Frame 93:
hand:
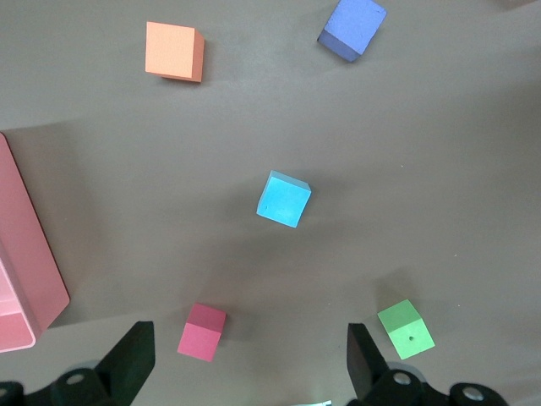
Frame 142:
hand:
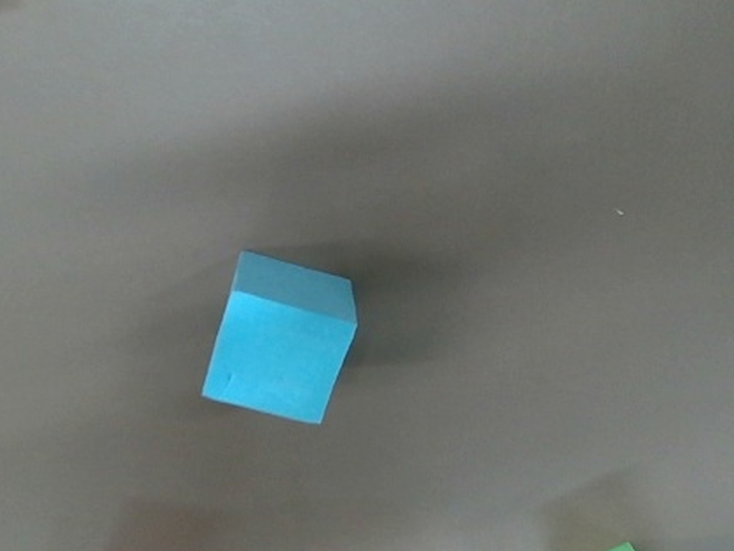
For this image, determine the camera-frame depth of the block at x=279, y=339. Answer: ~31.7 cm
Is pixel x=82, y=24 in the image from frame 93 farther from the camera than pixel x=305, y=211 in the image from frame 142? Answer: yes
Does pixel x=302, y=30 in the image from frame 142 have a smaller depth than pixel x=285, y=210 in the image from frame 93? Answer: yes
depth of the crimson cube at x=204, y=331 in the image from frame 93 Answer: ~52.6 cm
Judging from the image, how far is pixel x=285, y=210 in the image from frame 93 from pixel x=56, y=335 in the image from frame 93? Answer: ~48.8 cm
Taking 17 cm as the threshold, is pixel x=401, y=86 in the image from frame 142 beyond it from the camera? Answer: yes
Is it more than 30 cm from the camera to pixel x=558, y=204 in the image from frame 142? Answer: yes
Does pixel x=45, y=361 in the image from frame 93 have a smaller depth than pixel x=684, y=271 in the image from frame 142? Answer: no
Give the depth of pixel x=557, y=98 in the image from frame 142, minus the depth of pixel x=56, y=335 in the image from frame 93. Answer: -24.1 cm
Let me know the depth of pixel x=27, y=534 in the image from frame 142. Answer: ~41.4 cm
